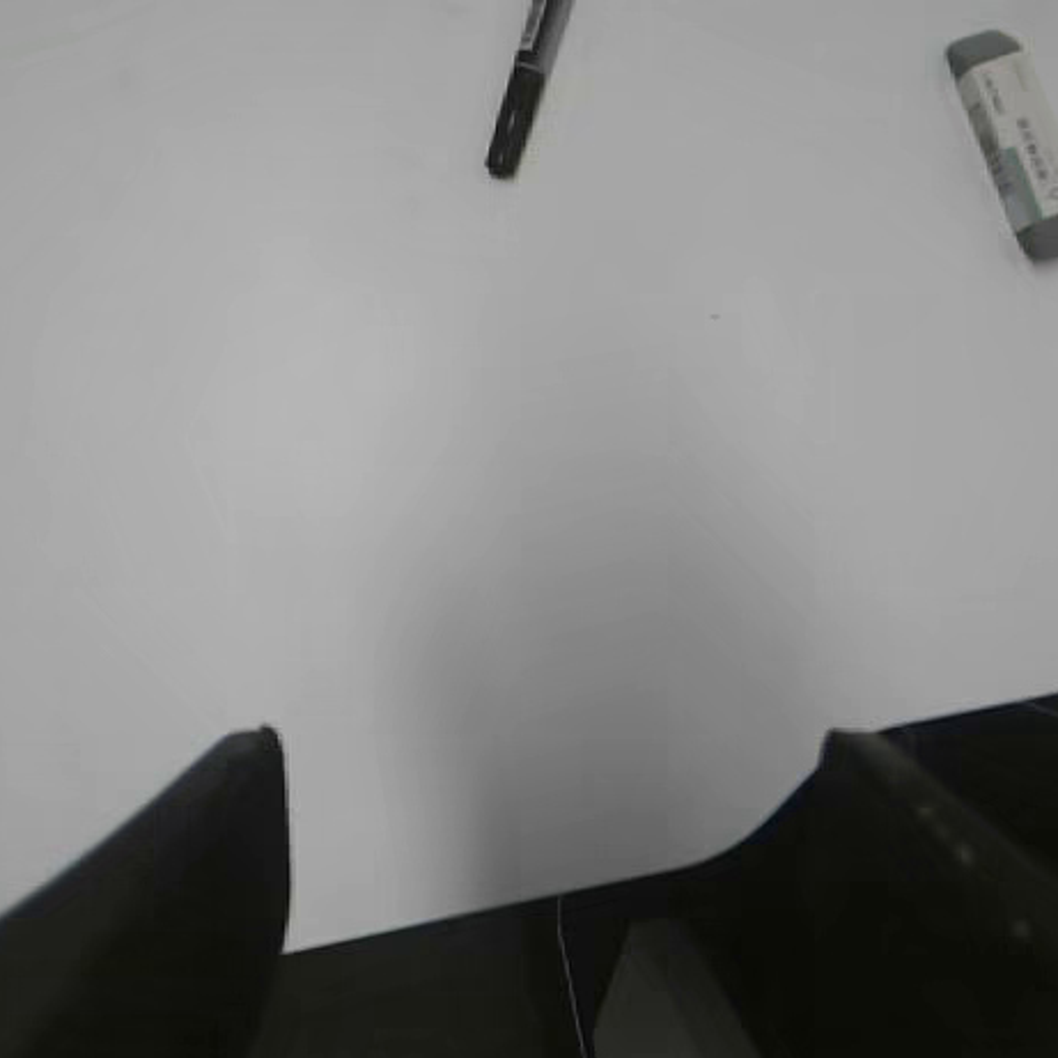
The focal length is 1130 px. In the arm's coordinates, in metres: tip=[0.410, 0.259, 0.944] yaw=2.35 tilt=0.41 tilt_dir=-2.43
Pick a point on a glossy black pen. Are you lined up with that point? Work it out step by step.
Glossy black pen: pixel (503, 150)
Where the gripper would land: (513, 661)
Offset right in the image ≈ -0.004 m
Offset up in the image ≈ 0.134 m
Image right, in the arm's axes = (cos(yaw), sin(yaw)) = (cos(2.35), sin(2.35)) = (-0.703, 0.711)
Image up, in the arm's axes = (-sin(yaw), cos(yaw)) = (-0.711, -0.703)
Move = offset right × image right + offset up × image up = -0.004 × (-0.703, 0.711) + 0.134 × (-0.711, -0.703) = (-0.092, -0.097) m
New position = tip + move = (0.410, 0.259) + (-0.092, -0.097) = (0.318, 0.162) m
Distance to move = √((-0.092)² + (-0.097)²) = 0.134 m
Lined up (within 0.02 m)? 0.134 ≥ 0.02, so no
